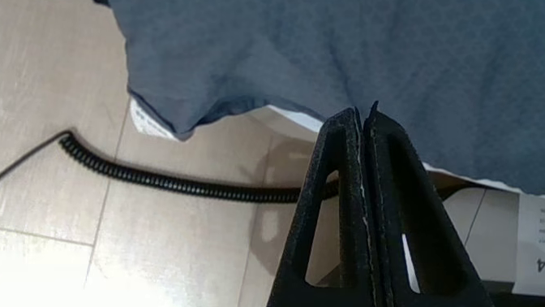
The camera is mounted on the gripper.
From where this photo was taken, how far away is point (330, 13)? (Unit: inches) Close to 8.6 inches.
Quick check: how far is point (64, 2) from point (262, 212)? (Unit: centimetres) Looks like 38.7 centimetres.
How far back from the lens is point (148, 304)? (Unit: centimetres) Roughly 71.9 centimetres.
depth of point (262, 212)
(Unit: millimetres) Point (262, 212) sits about 741 millimetres away.
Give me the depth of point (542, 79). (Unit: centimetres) It's 24.7 centimetres away.
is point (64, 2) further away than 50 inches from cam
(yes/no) no
